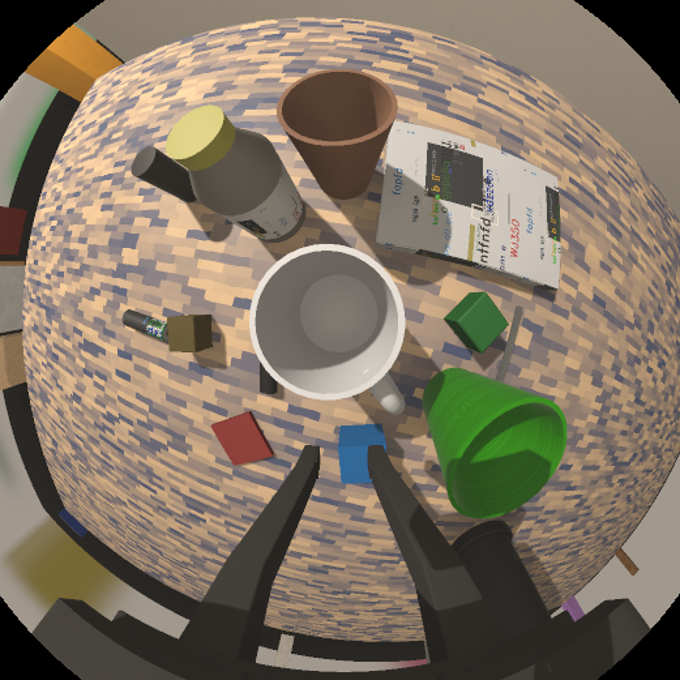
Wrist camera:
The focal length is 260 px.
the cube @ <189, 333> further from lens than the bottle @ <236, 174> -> Yes
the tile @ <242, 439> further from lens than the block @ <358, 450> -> Yes
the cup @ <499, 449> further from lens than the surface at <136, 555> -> No
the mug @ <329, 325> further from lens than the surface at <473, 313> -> Yes
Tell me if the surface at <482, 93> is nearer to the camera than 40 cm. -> Yes
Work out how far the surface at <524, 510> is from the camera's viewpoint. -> Maybe 23.7 cm.
